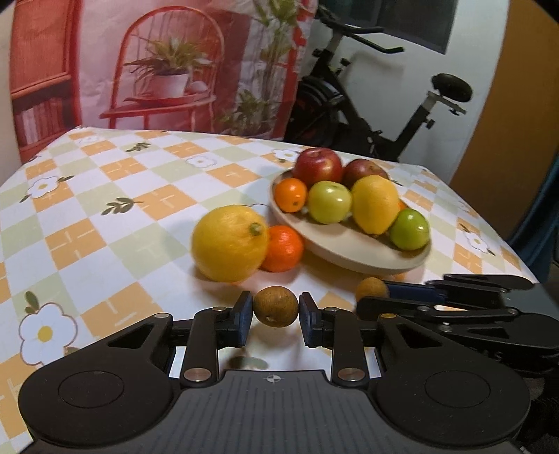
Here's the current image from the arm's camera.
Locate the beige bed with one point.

not found

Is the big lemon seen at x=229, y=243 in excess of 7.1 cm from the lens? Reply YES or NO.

YES

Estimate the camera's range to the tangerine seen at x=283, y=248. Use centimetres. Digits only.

19.4

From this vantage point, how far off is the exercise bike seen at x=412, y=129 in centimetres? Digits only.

109.2

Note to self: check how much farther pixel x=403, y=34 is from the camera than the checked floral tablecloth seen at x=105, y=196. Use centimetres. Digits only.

90.7

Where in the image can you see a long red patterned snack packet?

no long red patterned snack packet in view

